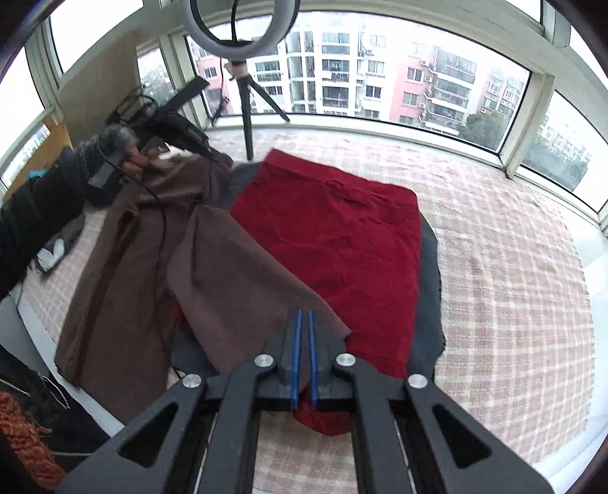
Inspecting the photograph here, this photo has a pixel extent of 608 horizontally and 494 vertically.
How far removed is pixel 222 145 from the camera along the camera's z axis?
517 millimetres

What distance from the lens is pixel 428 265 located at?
0.21 m

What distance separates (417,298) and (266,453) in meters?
0.24

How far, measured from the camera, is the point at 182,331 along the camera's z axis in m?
0.21

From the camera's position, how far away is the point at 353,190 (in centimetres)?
25.5

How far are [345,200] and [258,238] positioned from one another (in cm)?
10.3

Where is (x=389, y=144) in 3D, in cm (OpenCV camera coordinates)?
(19.7, -25.3, 47.3)

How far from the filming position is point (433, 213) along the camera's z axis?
359 mm

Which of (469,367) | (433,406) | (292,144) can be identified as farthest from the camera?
(292,144)

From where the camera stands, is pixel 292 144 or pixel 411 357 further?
pixel 292 144

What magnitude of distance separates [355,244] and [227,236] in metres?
0.12

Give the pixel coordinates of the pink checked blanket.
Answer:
(513, 266)

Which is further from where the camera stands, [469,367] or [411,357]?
[469,367]

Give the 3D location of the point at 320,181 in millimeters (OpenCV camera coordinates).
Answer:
(20, -84, 262)

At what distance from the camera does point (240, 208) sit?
0.26 m

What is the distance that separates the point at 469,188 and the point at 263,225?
432mm

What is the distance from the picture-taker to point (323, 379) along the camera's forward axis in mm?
73

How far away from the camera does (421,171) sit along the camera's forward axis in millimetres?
419
